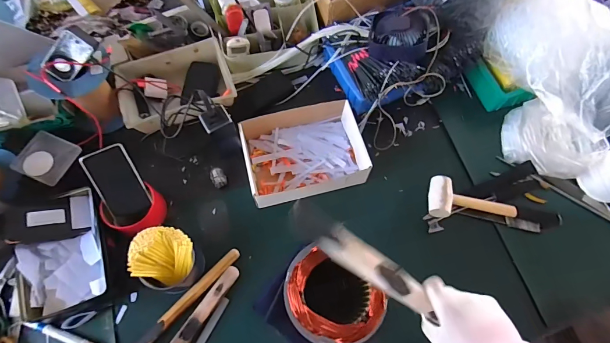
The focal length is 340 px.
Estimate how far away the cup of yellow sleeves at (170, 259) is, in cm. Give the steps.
Endpoints: (126, 262), (204, 262)
Physical size ≈ 14.1 cm
Size in the image = 204 - 126 = 78 px
Distance from the camera = focal length * physical size / size in the image = 340 * 14.1 / 78 = 61.5 cm
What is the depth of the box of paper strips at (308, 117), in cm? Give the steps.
Endpoints: (245, 165), (362, 136)
Physical size ≈ 25.8 cm
Size in the image = sqrt((362 - 245)^2 + (165 - 136)^2) = 121 px
Distance from the camera = focal length * physical size / size in the image = 340 * 25.8 / 121 = 72.5 cm
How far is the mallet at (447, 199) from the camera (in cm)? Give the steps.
Endpoints: (428, 209), (517, 209)
Physical size ≈ 18.4 cm
Size in the image = 517 - 428 = 89 px
Distance from the camera = focal length * physical size / size in the image = 340 * 18.4 / 89 = 70.3 cm
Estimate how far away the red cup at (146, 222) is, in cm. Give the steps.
Endpoints: (106, 224), (164, 198)
Physical size ≈ 12.7 cm
Size in the image = sqrt((164 - 106)^2 + (224 - 198)^2) = 64 px
Distance from the camera = focal length * physical size / size in the image = 340 * 12.7 / 64 = 67.5 cm
